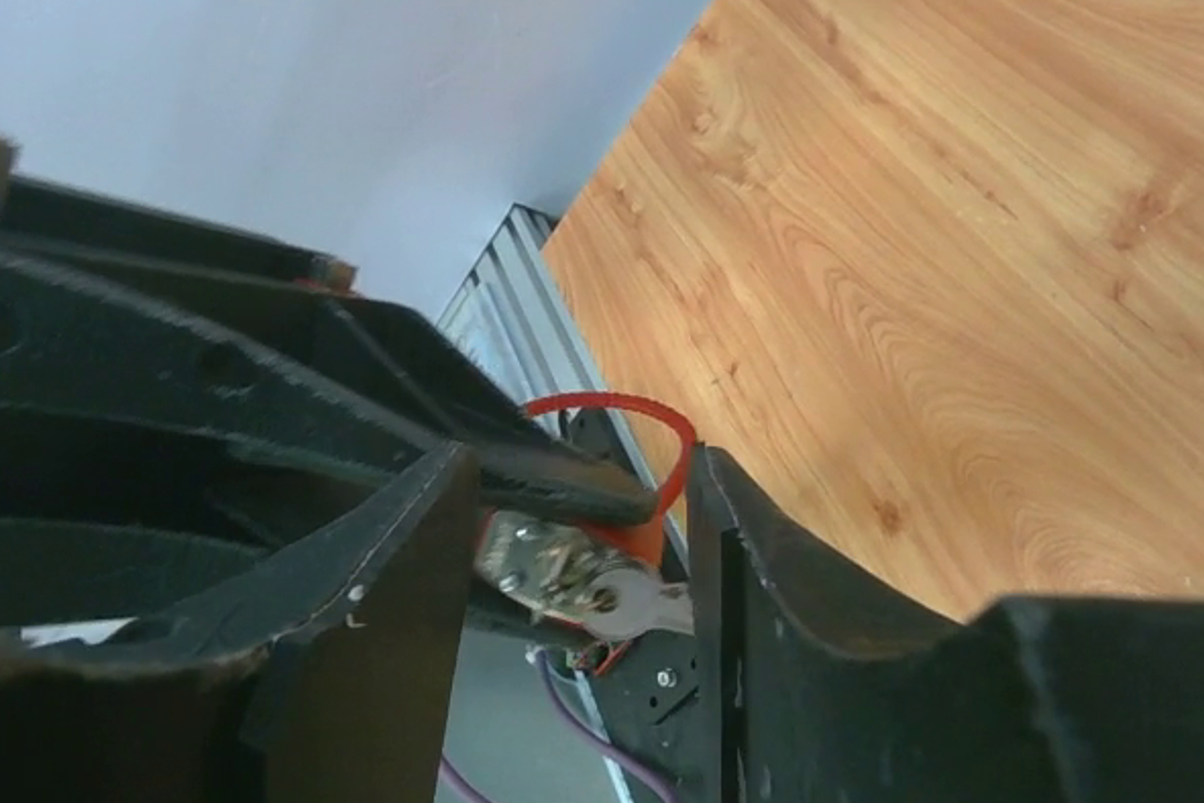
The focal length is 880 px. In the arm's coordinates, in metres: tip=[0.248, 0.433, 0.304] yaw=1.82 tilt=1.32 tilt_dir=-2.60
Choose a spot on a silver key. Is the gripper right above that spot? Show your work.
Silver key: at (646, 598)
Spot straight below the gripper: (1160, 561)
Gap right in the picture ≈ -0.011 m
Gap up in the picture ≈ -0.021 m
Picture right, in the arm's axes = (cos(yaw), sin(yaw)) = (cos(1.82), sin(1.82)) = (-0.247, 0.969)
Picture up, in the arm's axes = (-sin(yaw), cos(yaw)) = (-0.969, -0.247)
Move = gap right · picture right + gap up · picture up = -0.011 · (-0.247, 0.969) + (-0.021) · (-0.969, -0.247) = (0.023, -0.005) m
Target = tip + move = (0.248, 0.433) + (0.023, -0.005) = (0.271, 0.428) m
Distance to move = √(0.023² + (-0.005)²) = 0.024 m
Lined up (within 0.02 m)? 0.024 ≥ 0.02, so no
